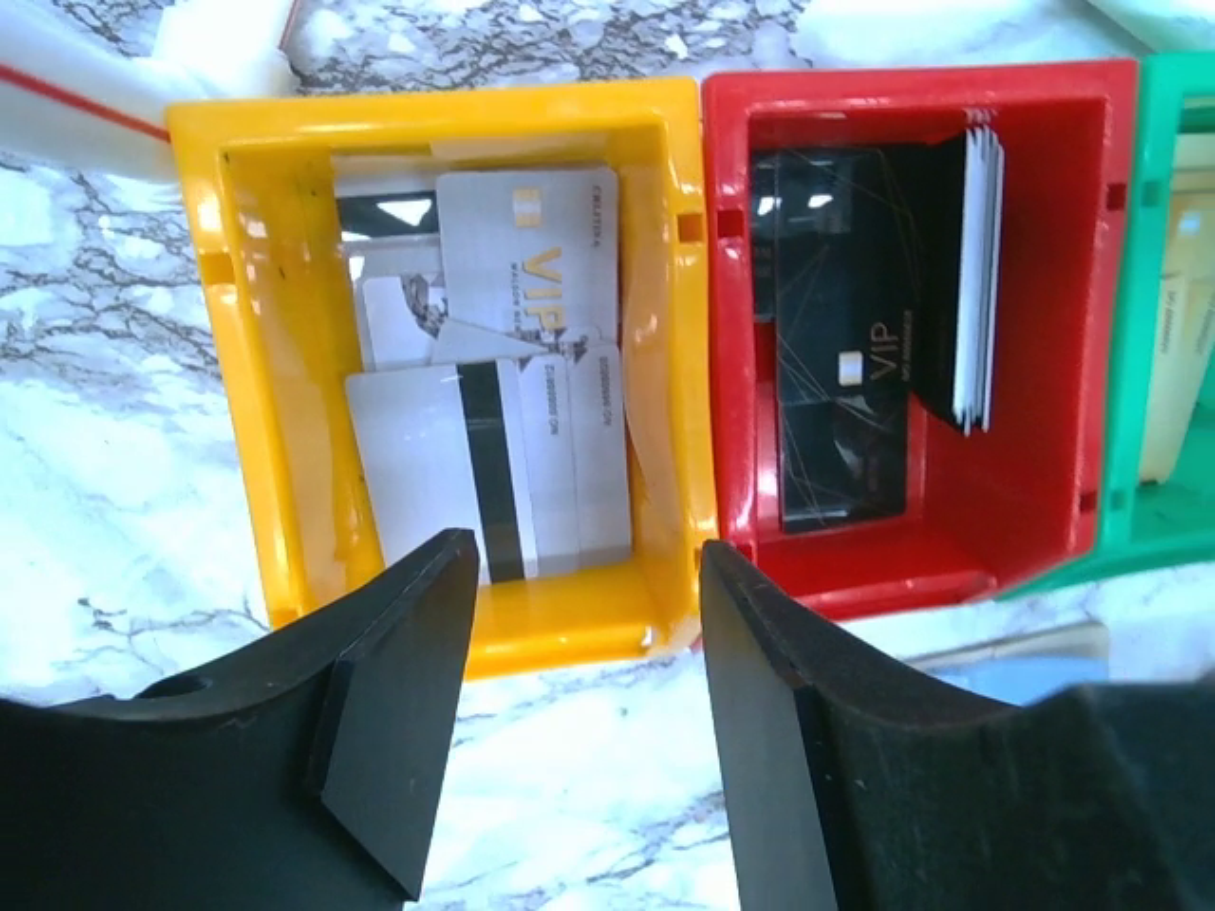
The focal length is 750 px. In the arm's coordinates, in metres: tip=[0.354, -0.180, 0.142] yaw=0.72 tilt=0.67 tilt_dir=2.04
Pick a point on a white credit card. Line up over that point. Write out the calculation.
White credit card: pixel (528, 236)
Going straight down, the gripper lands at: (532, 448)
Gap right in the picture ≈ 0.000 m
Gap up in the picture ≈ 0.069 m
Picture right, in the arm's axes = (cos(yaw), sin(yaw)) = (cos(0.72), sin(0.72)) = (0.752, 0.659)
Picture up, in the arm's axes = (-sin(yaw), cos(yaw)) = (-0.659, 0.752)
Move = gap right * picture right + gap up * picture up = 0.000 * (0.752, 0.659) + 0.069 * (-0.659, 0.752) = (-0.045, 0.052) m
New position = tip + move = (0.354, -0.180) + (-0.045, 0.052) = (0.309, -0.128) m
Distance to move = sqrt((-0.045)^2 + 0.052^2) = 0.069 m
Lined up already (within 0.02 m)? 0.069 >= 0.02, so no
